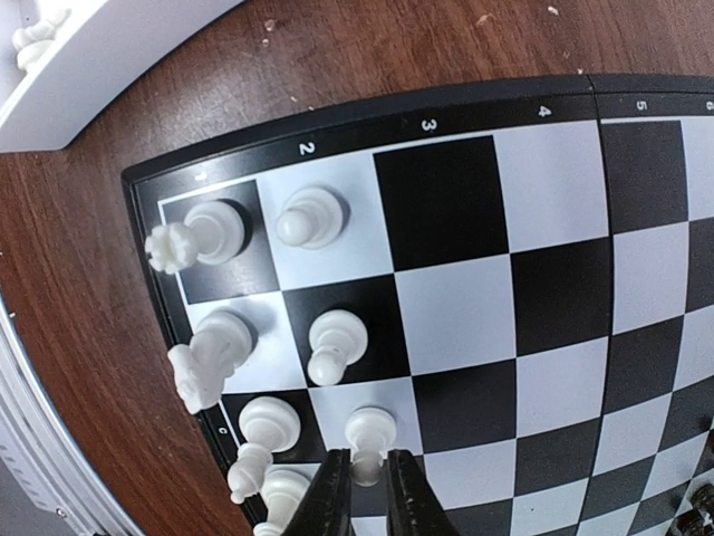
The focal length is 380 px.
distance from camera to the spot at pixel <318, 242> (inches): 4
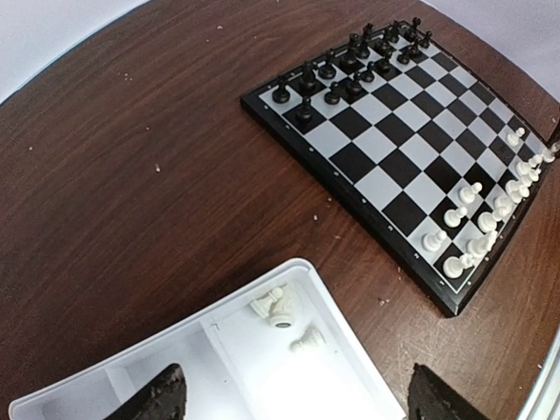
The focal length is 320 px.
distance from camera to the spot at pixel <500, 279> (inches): 10
